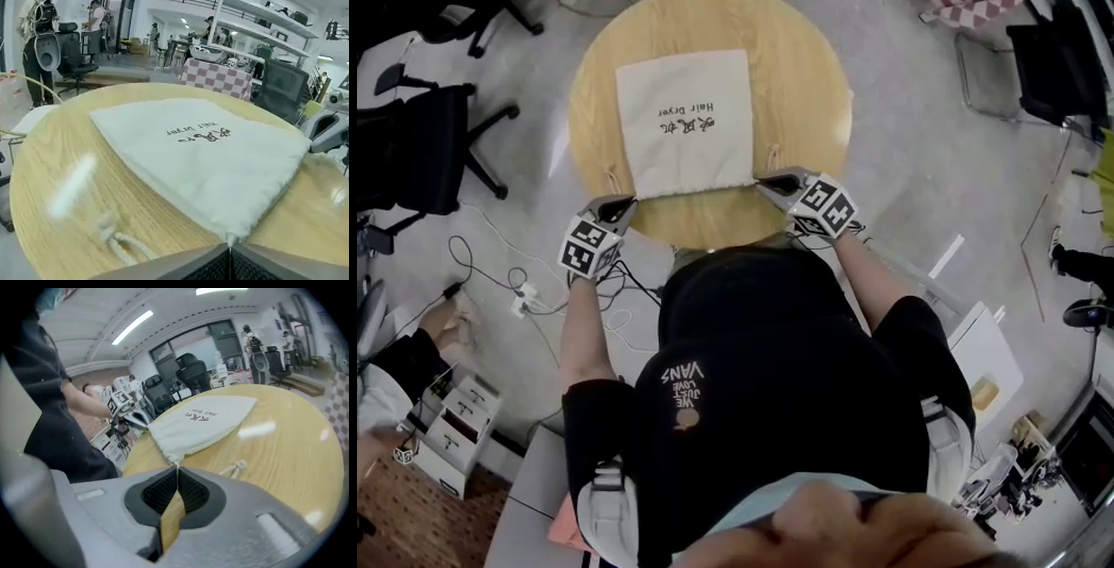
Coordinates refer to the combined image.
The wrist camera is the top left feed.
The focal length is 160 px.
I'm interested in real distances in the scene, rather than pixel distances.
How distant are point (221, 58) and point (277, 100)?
733 mm

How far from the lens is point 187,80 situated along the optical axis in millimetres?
1512

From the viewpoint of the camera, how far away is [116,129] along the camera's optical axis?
0.24 meters

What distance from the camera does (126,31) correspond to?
21.398ft

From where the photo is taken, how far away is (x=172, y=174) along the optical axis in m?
0.15

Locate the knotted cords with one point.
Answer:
(115, 241)

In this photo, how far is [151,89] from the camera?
448 mm

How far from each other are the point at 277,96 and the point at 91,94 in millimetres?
1687

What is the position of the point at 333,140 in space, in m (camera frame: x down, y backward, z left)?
(-0.011, -0.184, -0.259)

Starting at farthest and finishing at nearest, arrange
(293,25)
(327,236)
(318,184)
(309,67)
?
(309,67) → (293,25) → (318,184) → (327,236)

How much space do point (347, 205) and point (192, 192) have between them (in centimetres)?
24.3

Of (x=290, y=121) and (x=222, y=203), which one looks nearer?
(x=222, y=203)

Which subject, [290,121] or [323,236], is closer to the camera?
[323,236]

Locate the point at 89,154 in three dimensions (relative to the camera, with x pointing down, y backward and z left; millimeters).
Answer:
(15, -197, 103)

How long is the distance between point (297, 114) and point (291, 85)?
1.107 feet

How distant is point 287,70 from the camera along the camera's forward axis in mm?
1256

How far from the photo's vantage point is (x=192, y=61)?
1.43 metres

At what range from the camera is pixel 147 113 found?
0.29 m
